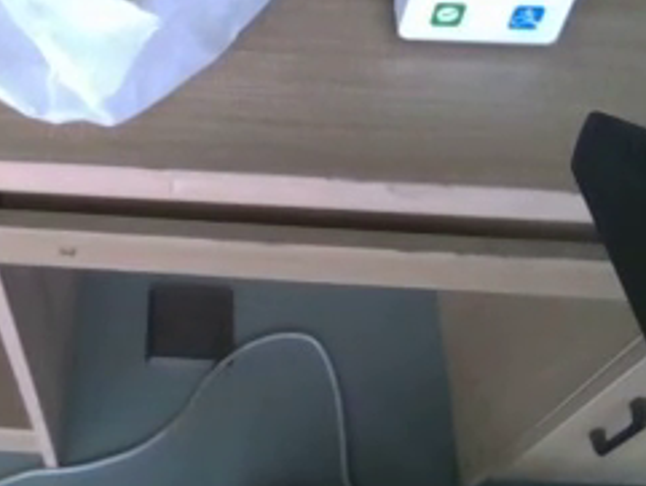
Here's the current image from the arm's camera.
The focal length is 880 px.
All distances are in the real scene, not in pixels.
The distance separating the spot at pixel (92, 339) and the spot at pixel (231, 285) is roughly 19.7 cm.
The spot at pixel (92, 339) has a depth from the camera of 112.3 cm.
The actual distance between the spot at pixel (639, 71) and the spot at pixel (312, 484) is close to 68.4 cm.
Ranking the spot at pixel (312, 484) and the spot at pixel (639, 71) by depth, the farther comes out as the spot at pixel (312, 484).
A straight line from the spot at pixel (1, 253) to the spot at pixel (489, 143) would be 29.9 cm long.
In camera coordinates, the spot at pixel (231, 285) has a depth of 119.6 cm.
